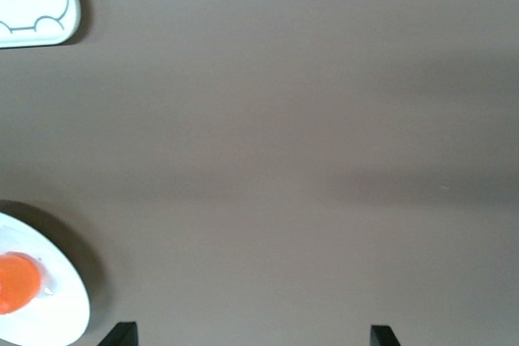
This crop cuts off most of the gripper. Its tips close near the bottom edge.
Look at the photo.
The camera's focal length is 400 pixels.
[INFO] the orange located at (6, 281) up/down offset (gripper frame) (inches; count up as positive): -3.3
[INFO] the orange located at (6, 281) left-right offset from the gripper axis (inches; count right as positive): -12.6
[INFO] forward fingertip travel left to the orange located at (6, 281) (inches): 11.9
